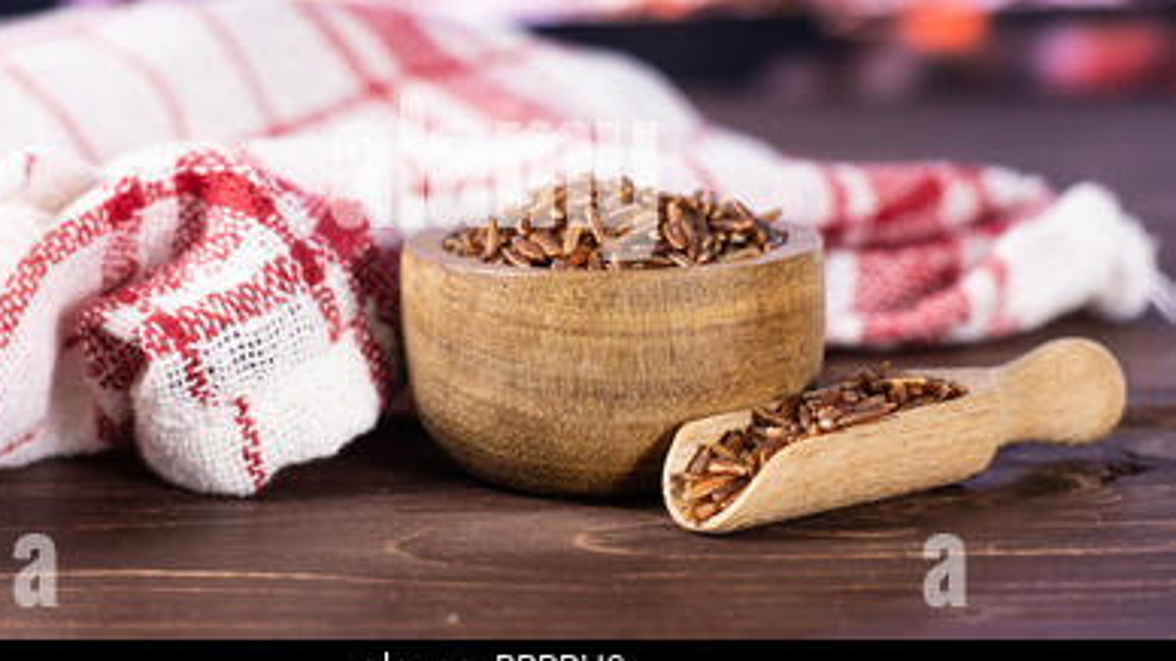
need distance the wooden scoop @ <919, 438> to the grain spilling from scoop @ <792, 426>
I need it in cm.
Somewhere around 2.9 centimeters.
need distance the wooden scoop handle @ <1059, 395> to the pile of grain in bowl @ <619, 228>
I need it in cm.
Somewhere around 11.1 centimeters.
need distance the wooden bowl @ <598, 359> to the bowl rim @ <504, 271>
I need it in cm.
Somewhere around 2.8 centimeters.
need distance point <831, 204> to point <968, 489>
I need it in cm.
Somewhere around 16.4 centimeters.
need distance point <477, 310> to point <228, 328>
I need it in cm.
Somewhere around 6.3 centimeters.
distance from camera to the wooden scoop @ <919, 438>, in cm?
I'd estimate 49.1 centimeters.
